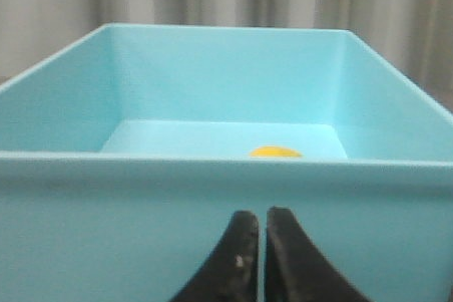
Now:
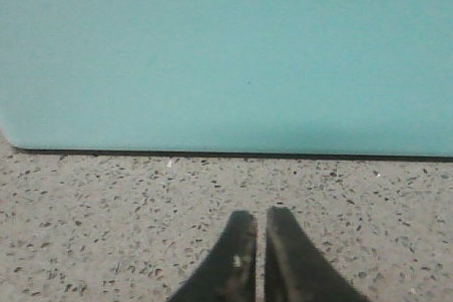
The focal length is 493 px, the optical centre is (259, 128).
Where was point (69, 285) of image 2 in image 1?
out of view
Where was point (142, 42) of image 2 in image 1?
[112, 252]
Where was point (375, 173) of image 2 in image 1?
out of view
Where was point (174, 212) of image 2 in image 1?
out of view
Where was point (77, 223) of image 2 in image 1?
out of view
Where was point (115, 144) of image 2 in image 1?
out of view
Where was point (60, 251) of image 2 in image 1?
out of view
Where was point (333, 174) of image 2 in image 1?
out of view
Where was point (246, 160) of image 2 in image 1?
out of view
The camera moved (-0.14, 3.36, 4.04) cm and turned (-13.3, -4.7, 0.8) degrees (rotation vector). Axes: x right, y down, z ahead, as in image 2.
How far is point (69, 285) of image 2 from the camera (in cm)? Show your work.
In image 1: out of view, so can't triangulate
Depth ≈ 16.7 cm
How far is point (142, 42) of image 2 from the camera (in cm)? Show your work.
In image 1: (112, 252)
Lens distortion: small
With the camera's turn undone = (112, 252) rotated by (13.3, 4.7, -0.8) degrees = (160, 135)
Disparity in y = 135 - 42 = 93 px
Pixels from centre = 135 - 128 = 7 px
Depth = (focal length * move down - pixels from centre * move ahead) / disparity = (493 * 3.36 - 7 * 4.04) / 93 = (1656.48 - 28.28) / 93 = 1628.2 / 93 = 17.5 cm
